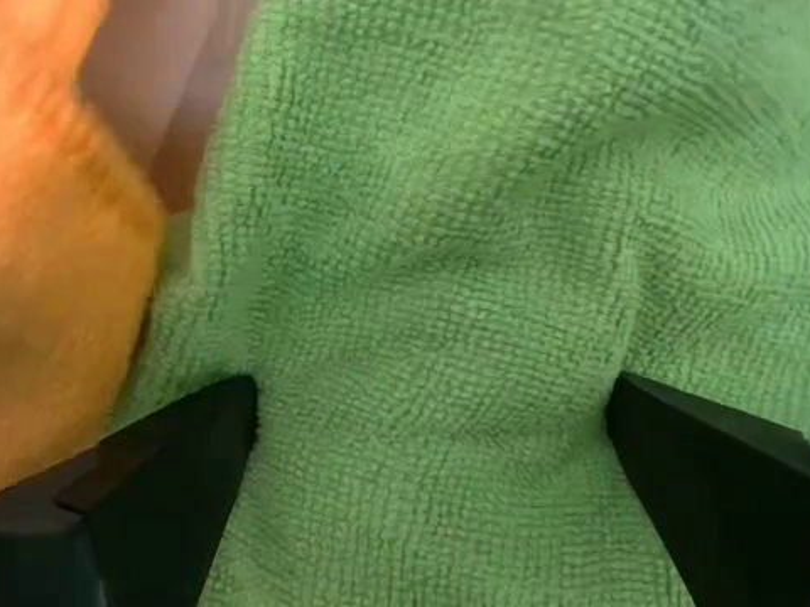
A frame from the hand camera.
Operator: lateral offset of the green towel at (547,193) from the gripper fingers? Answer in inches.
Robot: 0.9 in right
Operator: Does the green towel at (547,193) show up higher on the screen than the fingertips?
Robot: yes
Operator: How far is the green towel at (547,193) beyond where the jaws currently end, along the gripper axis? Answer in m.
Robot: 0.005 m
